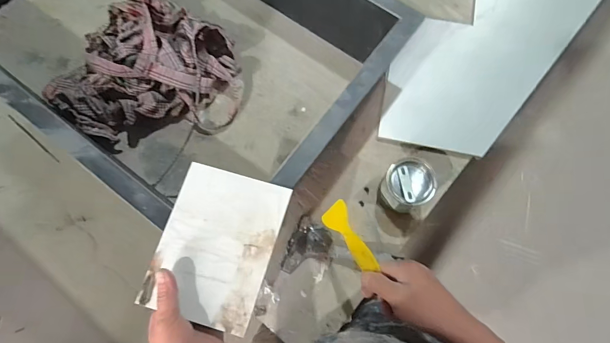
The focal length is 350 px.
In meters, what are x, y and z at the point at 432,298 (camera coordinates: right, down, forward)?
(0.148, 0.148, 0.403)

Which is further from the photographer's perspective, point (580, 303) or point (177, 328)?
point (580, 303)

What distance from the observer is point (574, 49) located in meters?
1.67

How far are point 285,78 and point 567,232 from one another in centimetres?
157.9

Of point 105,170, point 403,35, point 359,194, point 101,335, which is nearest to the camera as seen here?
point 105,170

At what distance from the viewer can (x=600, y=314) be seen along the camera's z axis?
1.53 m

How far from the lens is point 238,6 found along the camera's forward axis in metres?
0.78

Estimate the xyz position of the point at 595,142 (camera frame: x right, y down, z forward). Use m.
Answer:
(1.335, -0.133, 1.596)

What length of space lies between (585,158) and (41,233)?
2.40 meters

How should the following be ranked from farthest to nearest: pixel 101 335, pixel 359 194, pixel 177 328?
pixel 101 335 → pixel 359 194 → pixel 177 328

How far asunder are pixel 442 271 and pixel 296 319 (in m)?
1.08

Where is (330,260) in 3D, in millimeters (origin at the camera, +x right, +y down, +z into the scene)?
(43, 154, 602)

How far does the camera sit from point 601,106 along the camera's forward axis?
63.68 inches

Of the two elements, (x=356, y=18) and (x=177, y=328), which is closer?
(x=177, y=328)

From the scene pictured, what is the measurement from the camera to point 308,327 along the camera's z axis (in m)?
0.58

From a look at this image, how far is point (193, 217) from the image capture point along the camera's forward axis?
17.64 inches

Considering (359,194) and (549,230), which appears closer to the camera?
(359,194)

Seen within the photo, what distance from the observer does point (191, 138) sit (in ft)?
2.18

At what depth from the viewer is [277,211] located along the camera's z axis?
454 mm

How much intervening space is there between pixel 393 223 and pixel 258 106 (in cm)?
34.5

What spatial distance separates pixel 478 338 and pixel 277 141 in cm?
45.1

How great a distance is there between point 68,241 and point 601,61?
251.6 cm

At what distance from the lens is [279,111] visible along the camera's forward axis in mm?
692
